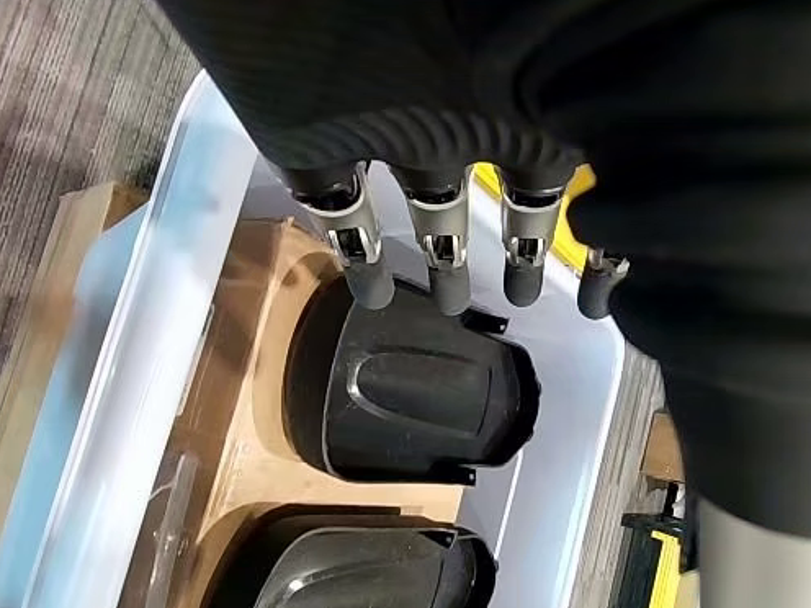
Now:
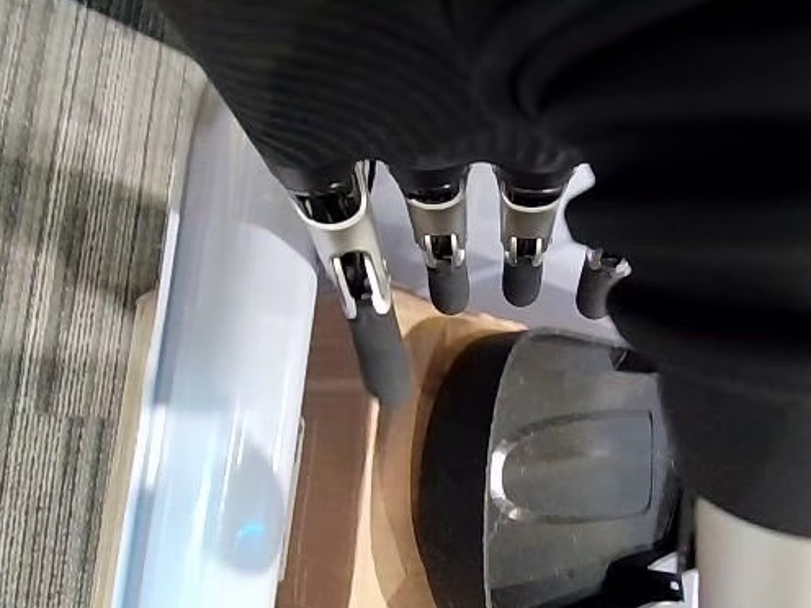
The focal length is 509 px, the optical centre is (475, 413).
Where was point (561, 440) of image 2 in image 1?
[410, 365]
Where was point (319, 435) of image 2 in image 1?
[224, 317]
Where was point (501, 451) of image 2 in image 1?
[358, 358]
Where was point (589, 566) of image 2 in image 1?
[417, 457]
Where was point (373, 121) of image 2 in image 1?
on the gripper
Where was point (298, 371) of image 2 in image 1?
[219, 246]
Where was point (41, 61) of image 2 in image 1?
out of view
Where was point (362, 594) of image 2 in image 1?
[239, 423]
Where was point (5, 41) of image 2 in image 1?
out of view
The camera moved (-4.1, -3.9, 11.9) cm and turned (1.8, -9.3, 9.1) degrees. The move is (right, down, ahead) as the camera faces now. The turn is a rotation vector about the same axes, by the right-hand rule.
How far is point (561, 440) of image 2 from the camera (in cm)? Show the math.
Same point in image 1: (410, 365)
Lens distortion: small
With the camera's turn undone = (410, 365) rotated by (-1.8, 9.3, -9.1) degrees = (487, 386)
Parallax in x = 487 - 561 = -74 px
Pixels from centre = 487 - 475 = 12 px
Depth = (focal length * move right - pixels from centre * move ahead) / parallax = (509 * (-4.1) - 12 * 11.9) / (-74) = (-2086.9 - 142.8) / (-74) = -2229.7 / (-74) = 30.1 cm
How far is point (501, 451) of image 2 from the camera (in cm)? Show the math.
Same point in image 1: (358, 358)
Lens distortion: small
With the camera's turn undone = (358, 358) rotated by (-1.8, 9.3, -9.1) degrees = (437, 387)
Parallax in x = 437 - 501 = -64 px
Pixels from centre = 437 - 475 = -38 px
Depth = (focal length * move right - pixels from centre * move ahead) / parallax = (509 * (-4.1) - (-38) * 11.9) / (-64) = (-2086.9 - (-452.2)) / (-64) = -1634.7 / (-64) = 25.5 cm
